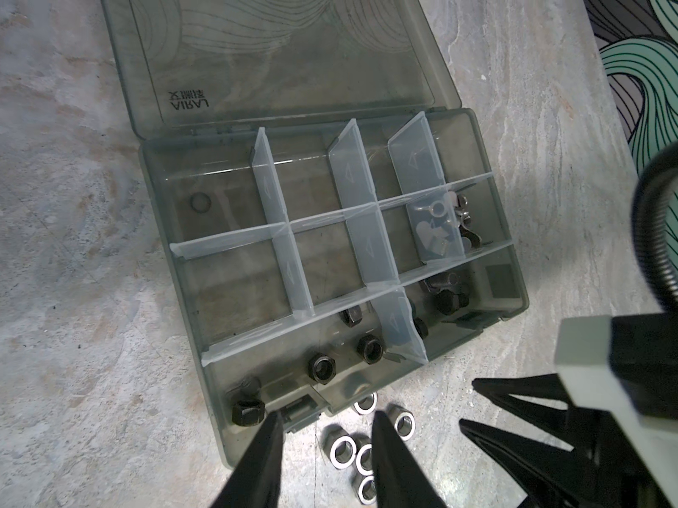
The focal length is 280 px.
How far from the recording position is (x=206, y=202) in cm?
22.4

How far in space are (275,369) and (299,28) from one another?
0.979 ft

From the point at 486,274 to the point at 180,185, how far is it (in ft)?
1.02

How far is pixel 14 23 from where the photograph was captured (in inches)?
7.52

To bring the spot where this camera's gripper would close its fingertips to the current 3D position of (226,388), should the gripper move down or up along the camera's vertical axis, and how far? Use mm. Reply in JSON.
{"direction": "down", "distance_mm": 43}

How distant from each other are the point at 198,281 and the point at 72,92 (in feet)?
0.51

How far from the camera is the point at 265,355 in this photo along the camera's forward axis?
0.745 ft

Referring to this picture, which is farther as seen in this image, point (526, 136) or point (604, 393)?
point (526, 136)

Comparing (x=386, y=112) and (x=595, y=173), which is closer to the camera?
(x=386, y=112)

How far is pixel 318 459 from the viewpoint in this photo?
235 millimetres

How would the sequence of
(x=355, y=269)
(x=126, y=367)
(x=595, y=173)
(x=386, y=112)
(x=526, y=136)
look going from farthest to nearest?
(x=595, y=173) > (x=526, y=136) > (x=386, y=112) > (x=355, y=269) > (x=126, y=367)

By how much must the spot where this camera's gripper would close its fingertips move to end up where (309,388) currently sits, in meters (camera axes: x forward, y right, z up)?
(0.139, -0.020, -0.050)

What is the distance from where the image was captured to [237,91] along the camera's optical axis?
24.8cm

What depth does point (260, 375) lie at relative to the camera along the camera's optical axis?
0.22 metres

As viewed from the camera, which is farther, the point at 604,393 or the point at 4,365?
the point at 4,365

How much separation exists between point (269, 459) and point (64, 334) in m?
0.20

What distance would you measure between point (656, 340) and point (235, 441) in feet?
0.73

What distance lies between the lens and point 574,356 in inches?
5.18

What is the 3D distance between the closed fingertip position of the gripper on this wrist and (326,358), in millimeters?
144

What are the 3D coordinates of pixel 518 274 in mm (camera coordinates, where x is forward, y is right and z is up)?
(292, 177, -19)

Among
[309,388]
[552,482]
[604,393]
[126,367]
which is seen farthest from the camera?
[309,388]

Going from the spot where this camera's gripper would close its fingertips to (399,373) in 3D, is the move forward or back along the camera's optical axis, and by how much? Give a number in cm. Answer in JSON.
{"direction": "forward", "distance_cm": 12.9}

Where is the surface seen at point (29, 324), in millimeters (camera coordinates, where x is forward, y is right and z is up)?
(172, -198, -42)

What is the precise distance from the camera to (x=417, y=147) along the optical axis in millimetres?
266

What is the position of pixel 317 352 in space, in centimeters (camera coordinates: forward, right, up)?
(24.5, -2.0, -8.0)

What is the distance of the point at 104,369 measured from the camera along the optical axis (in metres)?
0.18

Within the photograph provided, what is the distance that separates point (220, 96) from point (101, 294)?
171mm
